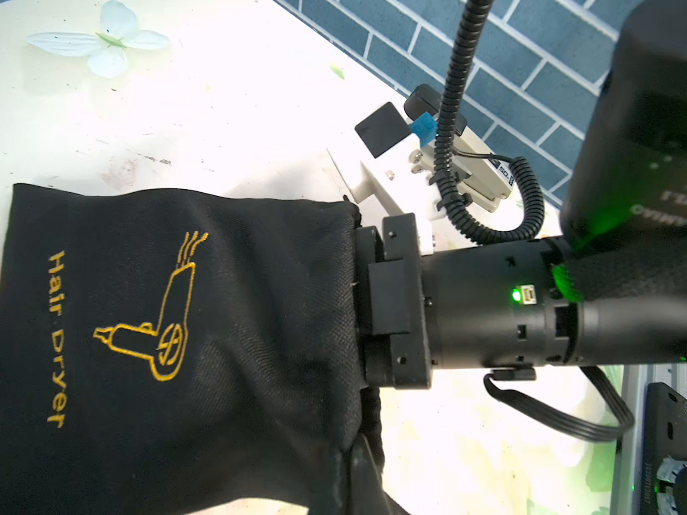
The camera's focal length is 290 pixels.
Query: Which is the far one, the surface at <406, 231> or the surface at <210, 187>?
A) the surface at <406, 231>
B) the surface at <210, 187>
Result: B
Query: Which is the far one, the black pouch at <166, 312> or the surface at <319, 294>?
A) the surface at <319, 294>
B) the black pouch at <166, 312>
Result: B
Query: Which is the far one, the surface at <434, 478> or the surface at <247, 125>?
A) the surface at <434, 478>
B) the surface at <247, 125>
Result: B
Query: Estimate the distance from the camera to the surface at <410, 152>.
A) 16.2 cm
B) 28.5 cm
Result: A
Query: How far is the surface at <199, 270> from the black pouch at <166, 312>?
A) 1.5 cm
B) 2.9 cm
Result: B
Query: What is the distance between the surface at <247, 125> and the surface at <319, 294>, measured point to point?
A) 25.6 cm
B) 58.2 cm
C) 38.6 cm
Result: A
